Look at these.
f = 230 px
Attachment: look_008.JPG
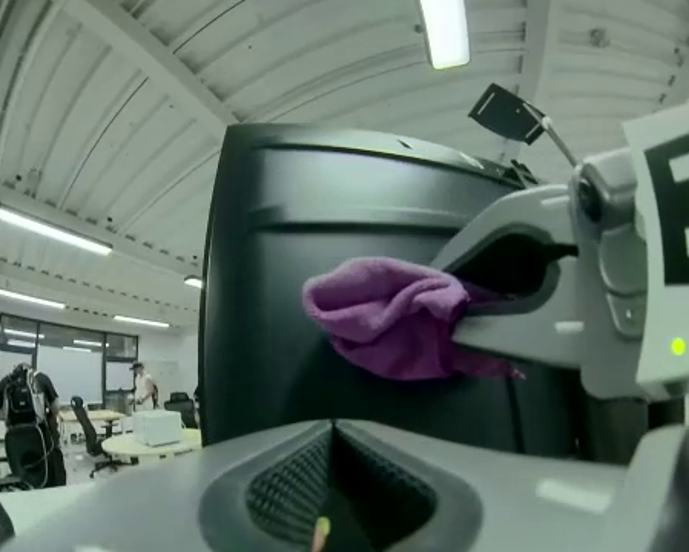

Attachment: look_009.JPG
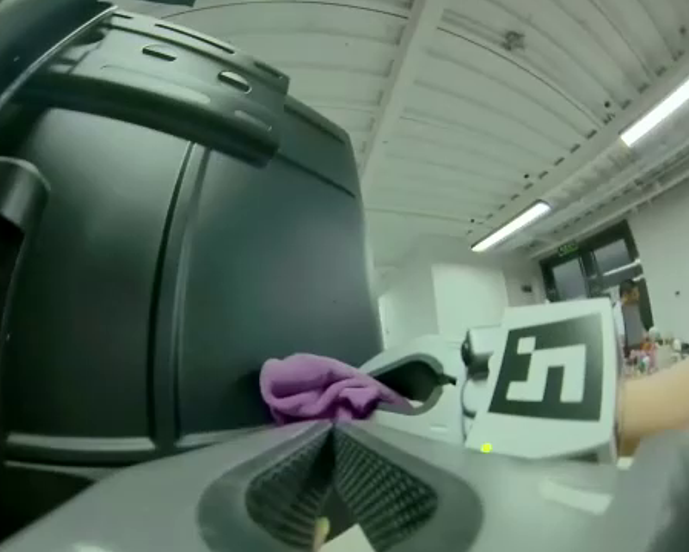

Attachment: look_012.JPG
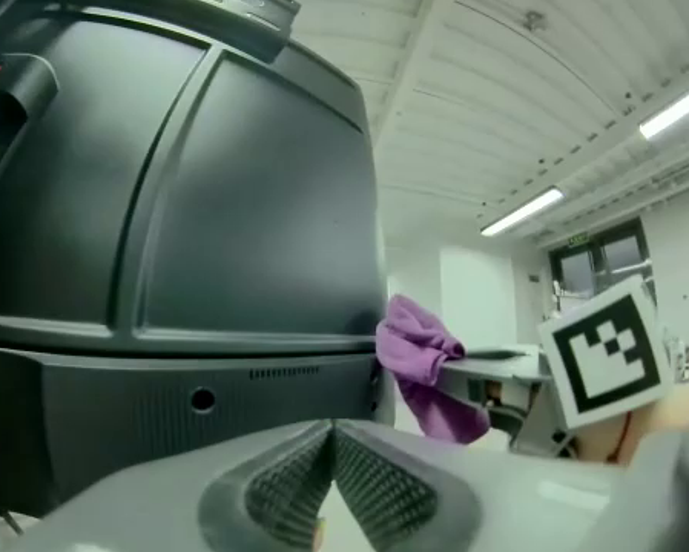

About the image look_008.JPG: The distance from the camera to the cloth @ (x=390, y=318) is 0.139 m.
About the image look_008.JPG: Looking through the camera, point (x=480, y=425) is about 0.175 m away.
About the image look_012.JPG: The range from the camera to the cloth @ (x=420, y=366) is 0.201 m.
